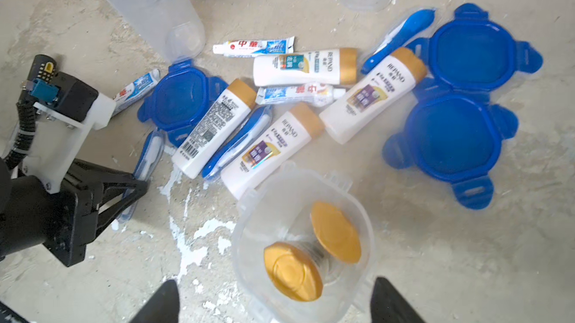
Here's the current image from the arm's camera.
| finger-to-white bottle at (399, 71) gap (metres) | 0.272 |
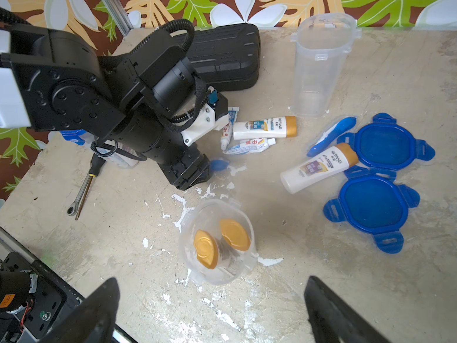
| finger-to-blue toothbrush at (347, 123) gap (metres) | 0.379 |
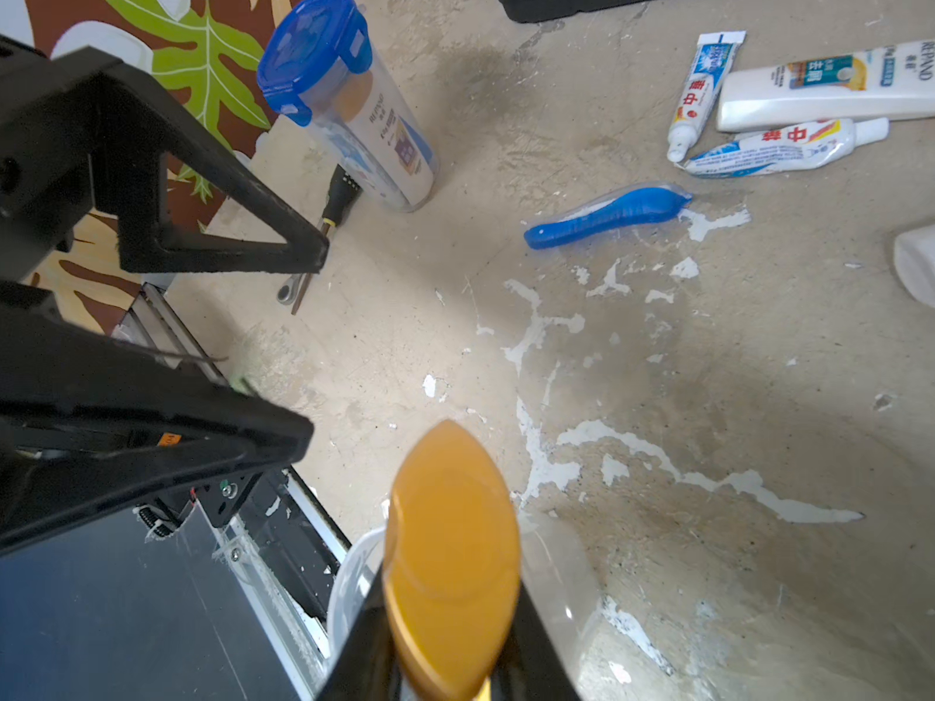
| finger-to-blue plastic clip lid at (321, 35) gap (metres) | 0.306 |
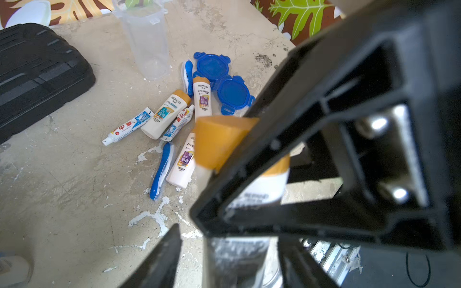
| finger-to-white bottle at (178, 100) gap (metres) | 0.311 |
